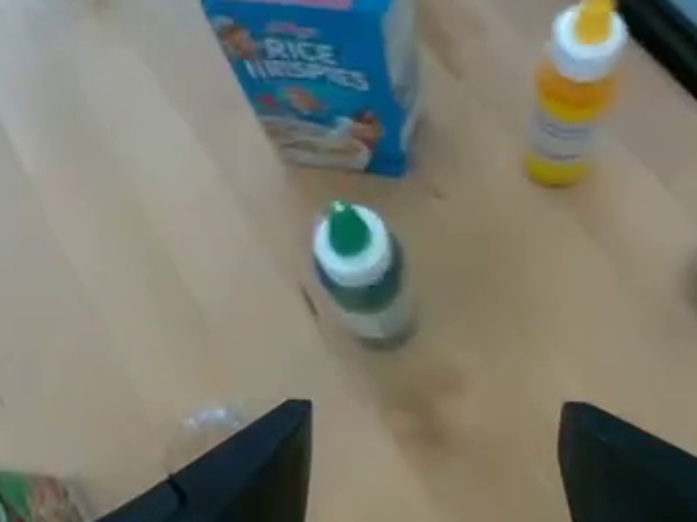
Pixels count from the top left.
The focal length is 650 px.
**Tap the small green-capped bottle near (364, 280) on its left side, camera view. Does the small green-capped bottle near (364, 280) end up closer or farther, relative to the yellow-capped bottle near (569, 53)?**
Closer

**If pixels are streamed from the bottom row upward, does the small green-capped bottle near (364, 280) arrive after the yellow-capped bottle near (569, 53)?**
No

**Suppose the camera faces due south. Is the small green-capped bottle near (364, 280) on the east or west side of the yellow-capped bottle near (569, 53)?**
East

